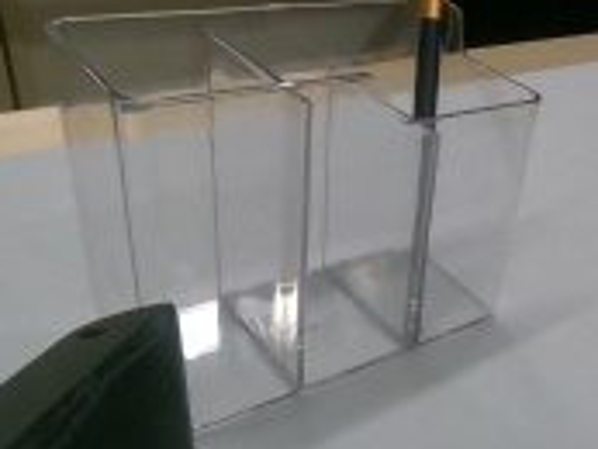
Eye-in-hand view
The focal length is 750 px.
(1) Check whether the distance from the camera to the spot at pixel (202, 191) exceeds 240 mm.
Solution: No.
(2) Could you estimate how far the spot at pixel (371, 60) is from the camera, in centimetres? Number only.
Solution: 26.3
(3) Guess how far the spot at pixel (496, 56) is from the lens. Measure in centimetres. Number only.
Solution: 59.4
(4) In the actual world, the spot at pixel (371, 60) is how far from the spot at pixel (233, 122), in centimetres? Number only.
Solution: 9.9
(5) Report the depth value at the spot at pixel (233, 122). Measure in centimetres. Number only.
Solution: 17.8
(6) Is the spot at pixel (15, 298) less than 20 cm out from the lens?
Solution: No.
